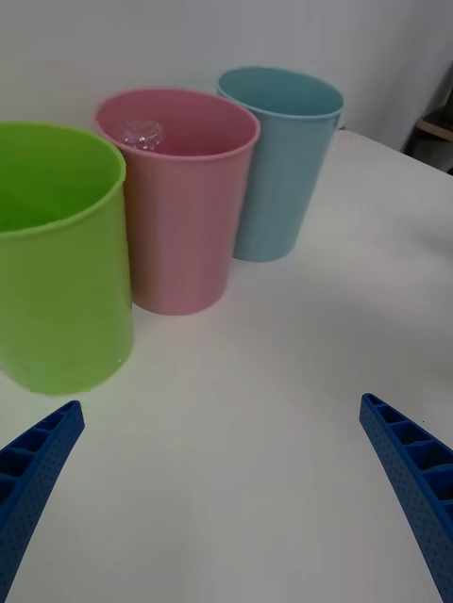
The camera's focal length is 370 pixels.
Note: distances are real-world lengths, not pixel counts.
### From pixel (104, 161), how far is pixel (25, 68)?
Approximately 13.6 cm.

### Along the viewing direction, how far away is pixel (195, 473)?
36.1 cm or so.

### Depth to pixel (104, 161), please.
Roughly 32.9 cm.

### Straight-line distance, pixel (133, 470) to pixel (335, 320)?
About 31.9 cm.

### Is it the case that pixel (25, 68) is closer to the camera than pixel (359, 397)?
Yes

### Give the 3D distance separating pixel (179, 180) and pixel (359, 397).
Just about 31.3 cm.

### Distance from camera: which is greater, pixel (133, 470) or pixel (335, 320)?
Pixel (335, 320), I'd say.

